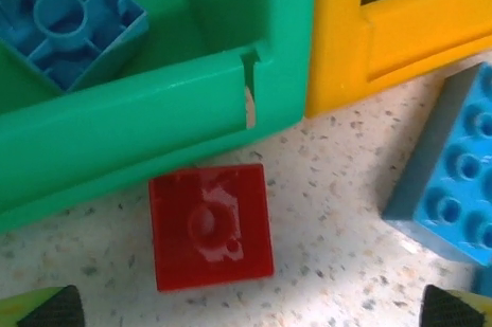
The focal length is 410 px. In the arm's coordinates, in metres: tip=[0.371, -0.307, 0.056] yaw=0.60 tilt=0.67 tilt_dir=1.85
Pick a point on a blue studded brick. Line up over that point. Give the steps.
Blue studded brick: pixel (469, 165)
Where the gripper would land: (221, 284)
Offset right in the picture: about 0.079 m
Offset up in the picture: about 0.039 m
Picture right, in the arm's axes = (cos(yaw), sin(yaw)) = (cos(0.60), sin(0.60)) = (0.825, 0.565)
Picture up, in the arm's axes = (-sin(yaw), cos(yaw)) = (-0.565, 0.825)
Move = offset right * picture right + offset up * picture up = 0.079 * (0.825, 0.565) + 0.039 * (-0.565, 0.825) = (0.043, 0.077) m
Target = tip + move = (0.371, -0.307) + (0.043, 0.077) = (0.414, -0.230) m
Distance to move = sqrt(0.043^2 + 0.077^2) = 0.088 m
Lined up before the move (within 0.02 m)? 0.088 >= 0.02, so no
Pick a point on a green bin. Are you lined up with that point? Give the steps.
Green bin: pixel (119, 156)
Where the gripper would land: (221, 284)
Offset right in the picture: about -0.031 m
Offset up in the picture: about 0.034 m
Picture right, in the arm's axes = (cos(yaw), sin(yaw)) = (cos(0.60), sin(0.60)) = (0.825, 0.565)
Picture up, in the arm's axes = (-sin(yaw), cos(yaw)) = (-0.565, 0.825)
Move = offset right * picture right + offset up * picture up = -0.031 * (0.825, 0.565) + 0.034 * (-0.565, 0.825) = (-0.045, 0.011) m
Target = tip + move = (0.371, -0.307) + (-0.045, 0.011) = (0.326, -0.296) m
Distance to move = sqrt((-0.045)^2 + 0.011^2) = 0.046 m
Lined up (within 0.02 m)? 0.046 >= 0.02, so no
